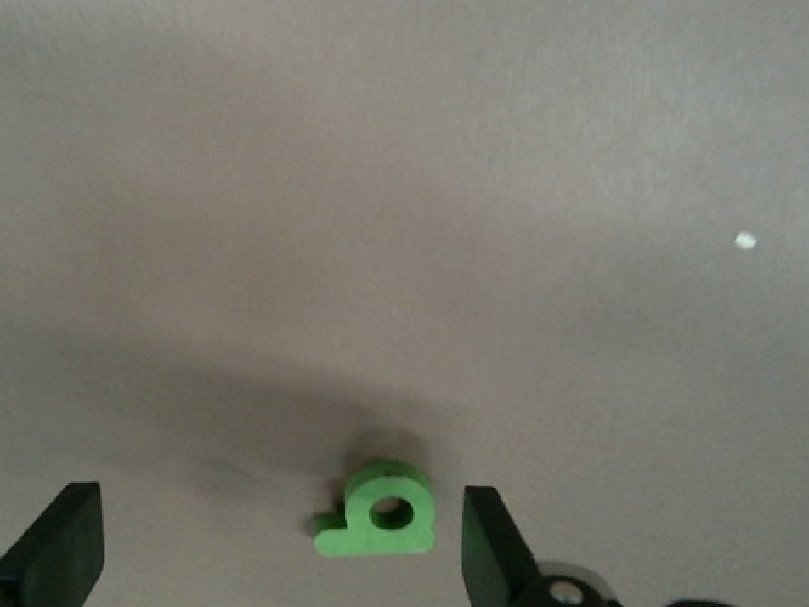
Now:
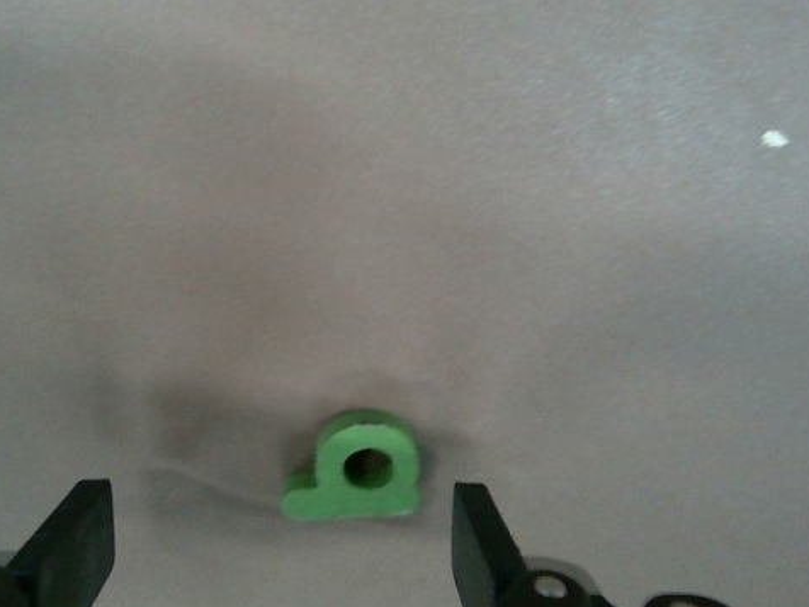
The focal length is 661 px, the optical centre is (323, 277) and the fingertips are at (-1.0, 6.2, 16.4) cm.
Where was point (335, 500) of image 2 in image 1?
[361, 539]
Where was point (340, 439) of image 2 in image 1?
[366, 488]
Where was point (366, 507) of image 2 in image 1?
[388, 545]
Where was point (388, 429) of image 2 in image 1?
[408, 480]
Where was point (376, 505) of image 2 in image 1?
[397, 544]
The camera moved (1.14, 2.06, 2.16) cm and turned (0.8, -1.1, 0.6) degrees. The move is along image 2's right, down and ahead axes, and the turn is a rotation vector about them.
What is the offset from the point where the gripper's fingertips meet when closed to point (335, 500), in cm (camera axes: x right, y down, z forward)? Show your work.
In image 1: (361, 539)
Lens distortion: small
Corrected for the turn = (361, 539) rotated by (-0.8, 1.1, -0.6) degrees = (377, 550)
Shift in y = 550 - 500 = 50 px
Pixels from centre = 550 - 277 = 273 px
Depth = (focal length * move down - pixels from centre * move ahead) / shift = (661 * 2.06 - 273 * 2.16) / 50 = (1361.66 - 589.68) / 50 = 771.98 / 50 = 15.4 cm
Right of the camera = (x - centre x) * depth / focal length = (335 - 323) * 15.4 / 661 = 0.3 cm
Down from the camera = (y - centre y) * depth / focal length = (500 - 277) * 15.4 / 661 = 5.2 cm
Offset = (right, down, depth) - fingertips = (0.3, 5.2, 15.4) - (-1.0, 6.2, 16.4) = (1.3, -1.0, -1.0) cm
Between the fingers? maybe
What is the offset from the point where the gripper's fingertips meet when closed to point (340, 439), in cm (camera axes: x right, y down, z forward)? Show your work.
In image 1: (366, 488)
Lens distortion: small
Corrected for the turn = (366, 488) rotated by (-0.8, 1.1, -0.6) degrees = (381, 498)
Shift in y = 498 - 439 = 59 px
Pixels from centre = 498 - 277 = 221 px
Depth = (focal length * move down - pixels from centre * move ahead) / shift = (661 * 2.06 - 221 * 2.16) / 59 = (1361.66 - 477.36) / 59 = 884.3 / 59 = 15.0 cm
Right of the camera = (x - centre x) * depth / focal length = (340 - 323) * 15.0 / 661 = 0.4 cm
Down from the camera = (y - centre y) * depth / focal length = (439 - 277) * 15.0 / 661 = 3.7 cm
Offset = (right, down, depth) - fingertips = (0.4, 3.7, 15.0) - (-1.0, 6.2, 16.4) = (1.4, -2.5, -1.4) cm
Between the fingers? no
